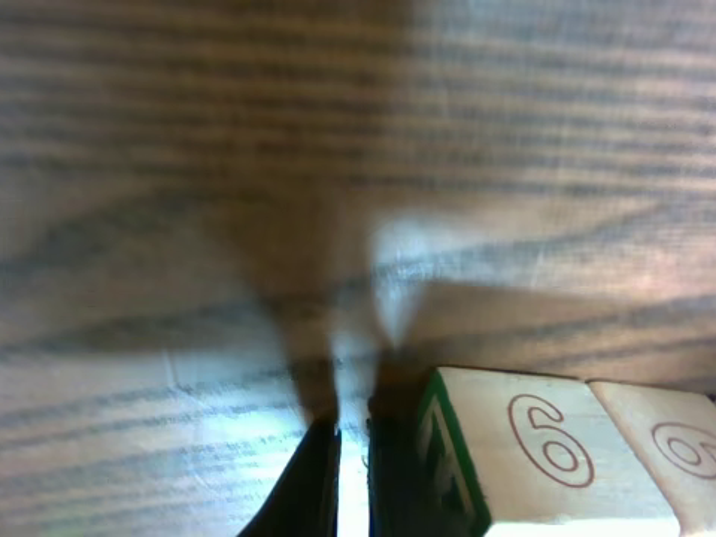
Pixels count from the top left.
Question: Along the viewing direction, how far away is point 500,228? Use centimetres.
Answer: 7.4 centimetres

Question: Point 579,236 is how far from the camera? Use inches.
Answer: 3.0 inches

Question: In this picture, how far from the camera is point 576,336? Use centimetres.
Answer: 8.7 centimetres

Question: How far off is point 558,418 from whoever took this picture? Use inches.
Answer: 3.4 inches

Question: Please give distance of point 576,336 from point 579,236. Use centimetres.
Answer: 2.1 centimetres

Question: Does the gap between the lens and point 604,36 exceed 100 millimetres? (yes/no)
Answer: no

